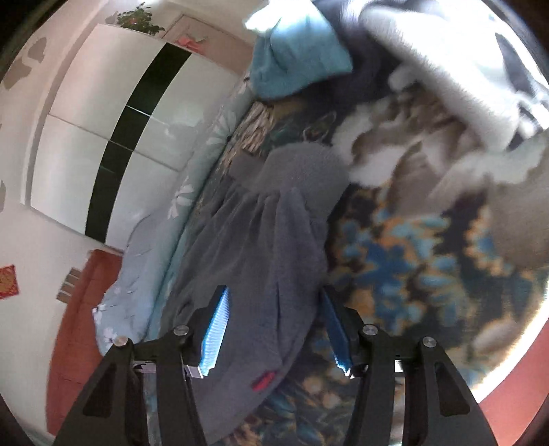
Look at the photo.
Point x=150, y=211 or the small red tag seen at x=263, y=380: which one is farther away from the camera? Point x=150, y=211
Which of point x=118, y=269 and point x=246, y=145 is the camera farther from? Point x=118, y=269
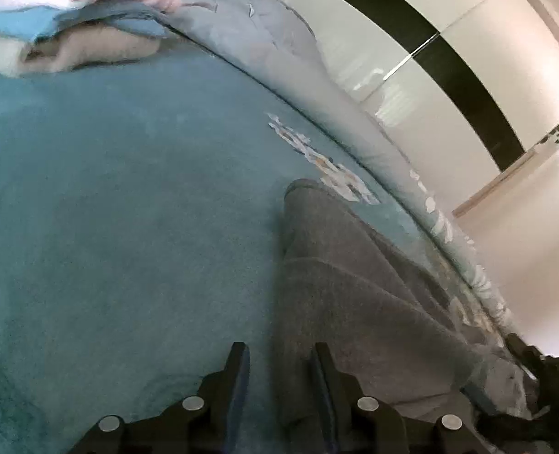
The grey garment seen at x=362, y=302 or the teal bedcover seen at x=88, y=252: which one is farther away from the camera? The grey garment
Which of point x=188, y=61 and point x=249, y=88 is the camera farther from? Point x=249, y=88
